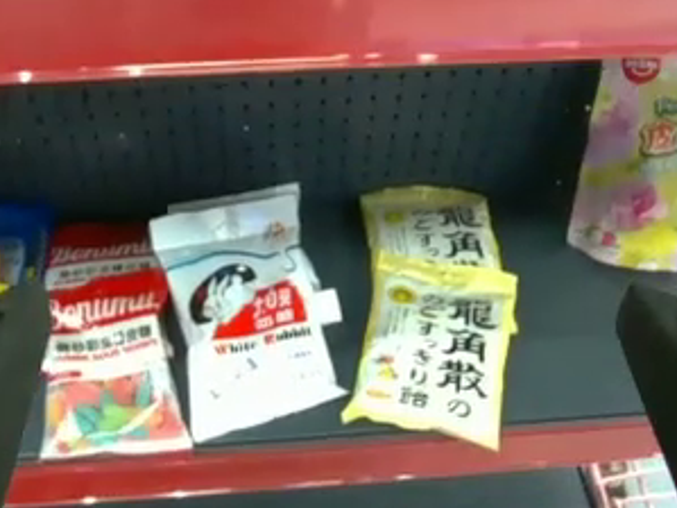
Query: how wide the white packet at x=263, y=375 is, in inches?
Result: 4.9 inches
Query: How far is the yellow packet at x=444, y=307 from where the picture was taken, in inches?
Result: 27.5 inches
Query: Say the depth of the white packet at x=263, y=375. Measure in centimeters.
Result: 65.5 centimeters
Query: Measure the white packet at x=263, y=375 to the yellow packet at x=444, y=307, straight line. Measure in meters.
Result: 0.185 meters
